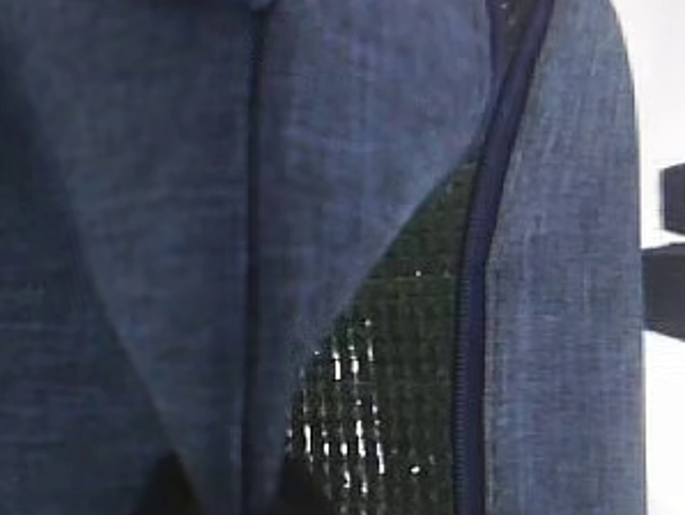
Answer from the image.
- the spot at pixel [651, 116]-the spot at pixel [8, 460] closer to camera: spot at pixel [8, 460]
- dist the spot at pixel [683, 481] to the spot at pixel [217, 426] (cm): 42.6
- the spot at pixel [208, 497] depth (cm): 10.6
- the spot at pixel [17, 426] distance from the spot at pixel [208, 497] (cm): 3.4
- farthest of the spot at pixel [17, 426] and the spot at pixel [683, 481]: spot at pixel [683, 481]
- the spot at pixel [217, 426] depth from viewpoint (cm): 10.6
